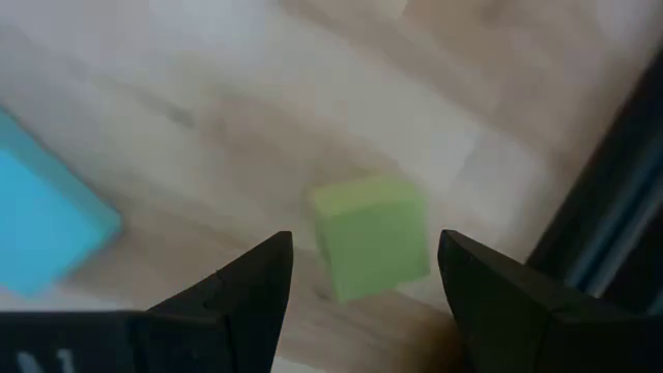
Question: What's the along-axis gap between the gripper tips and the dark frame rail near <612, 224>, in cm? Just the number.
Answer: 1.6

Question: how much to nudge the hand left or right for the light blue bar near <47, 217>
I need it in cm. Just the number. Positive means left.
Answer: 8.3

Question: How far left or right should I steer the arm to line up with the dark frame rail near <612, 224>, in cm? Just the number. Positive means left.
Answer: -9.3

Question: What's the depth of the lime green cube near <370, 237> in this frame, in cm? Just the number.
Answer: 9.3

